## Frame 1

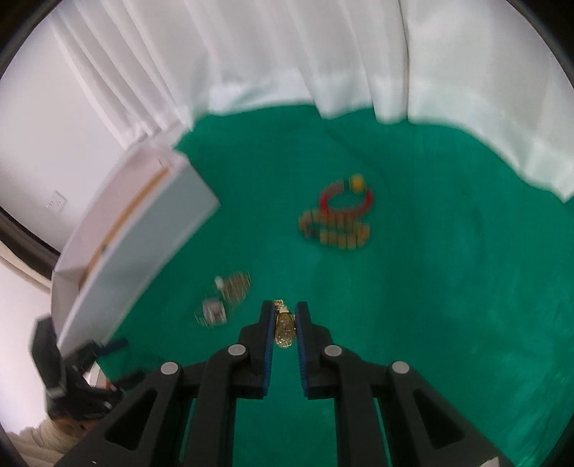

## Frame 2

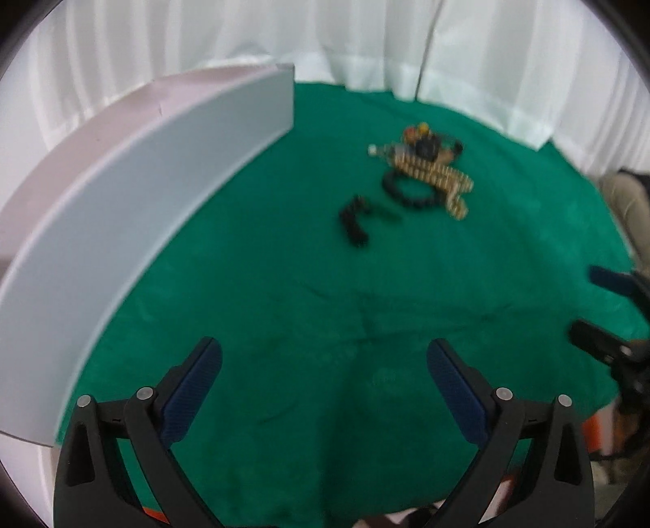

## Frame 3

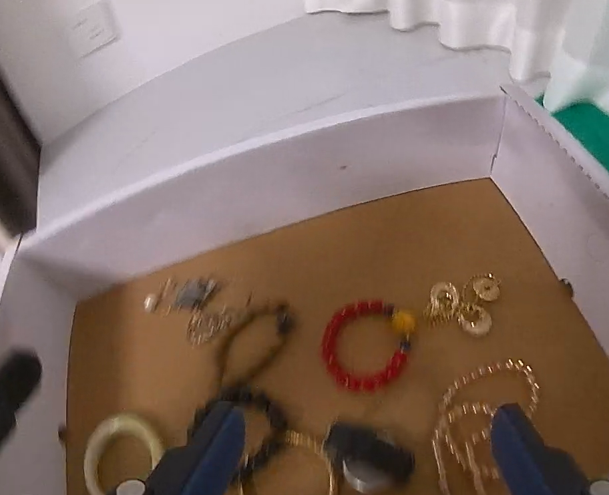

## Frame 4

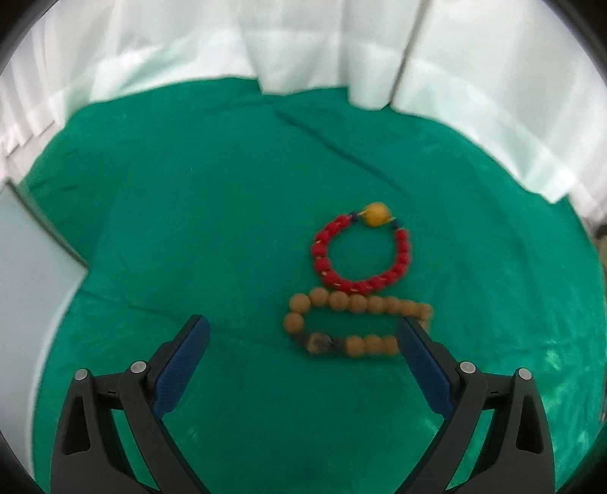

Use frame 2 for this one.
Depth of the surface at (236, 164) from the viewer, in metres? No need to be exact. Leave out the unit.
0.25
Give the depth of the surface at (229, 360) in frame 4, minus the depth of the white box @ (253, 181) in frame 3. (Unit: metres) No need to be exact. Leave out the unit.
-0.21
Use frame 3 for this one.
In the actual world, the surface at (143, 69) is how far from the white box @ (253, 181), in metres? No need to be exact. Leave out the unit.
0.60
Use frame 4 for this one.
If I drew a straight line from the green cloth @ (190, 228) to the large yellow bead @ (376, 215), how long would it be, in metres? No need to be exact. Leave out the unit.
0.13
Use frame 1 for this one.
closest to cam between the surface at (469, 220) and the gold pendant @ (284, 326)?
gold pendant @ (284, 326)
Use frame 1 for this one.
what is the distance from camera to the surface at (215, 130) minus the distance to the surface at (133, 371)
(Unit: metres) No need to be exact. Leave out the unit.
0.31
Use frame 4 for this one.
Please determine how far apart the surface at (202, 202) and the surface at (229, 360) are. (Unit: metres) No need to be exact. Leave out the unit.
0.11
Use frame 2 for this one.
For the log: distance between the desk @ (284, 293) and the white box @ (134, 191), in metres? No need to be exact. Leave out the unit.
0.14
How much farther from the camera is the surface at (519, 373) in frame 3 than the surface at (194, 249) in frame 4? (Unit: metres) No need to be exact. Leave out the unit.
0.08
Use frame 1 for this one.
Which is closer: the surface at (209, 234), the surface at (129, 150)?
surface at (209, 234)
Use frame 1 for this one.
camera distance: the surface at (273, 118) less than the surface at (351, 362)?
no
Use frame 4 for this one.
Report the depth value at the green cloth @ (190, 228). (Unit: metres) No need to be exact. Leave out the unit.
0.15
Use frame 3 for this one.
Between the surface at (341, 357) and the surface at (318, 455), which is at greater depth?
surface at (341, 357)
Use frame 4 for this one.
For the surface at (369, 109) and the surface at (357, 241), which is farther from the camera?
surface at (369, 109)
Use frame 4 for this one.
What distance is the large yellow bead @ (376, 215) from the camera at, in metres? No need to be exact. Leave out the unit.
0.16
